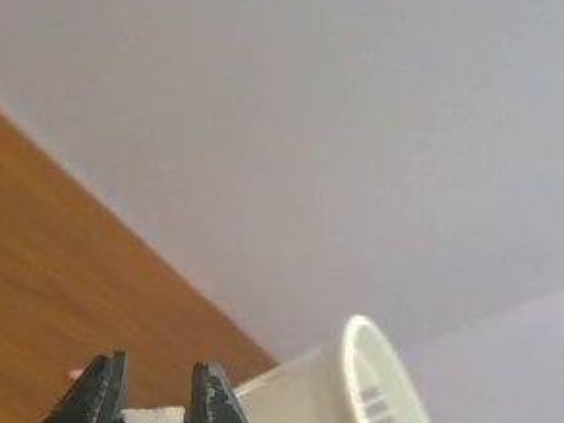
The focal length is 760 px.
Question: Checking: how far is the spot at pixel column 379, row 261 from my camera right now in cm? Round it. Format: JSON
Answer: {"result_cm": 88}

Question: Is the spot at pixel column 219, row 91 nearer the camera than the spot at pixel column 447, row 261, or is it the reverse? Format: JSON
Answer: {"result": "spot at pixel column 219, row 91"}

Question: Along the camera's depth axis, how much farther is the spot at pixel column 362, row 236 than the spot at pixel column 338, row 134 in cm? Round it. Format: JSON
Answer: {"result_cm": 12}

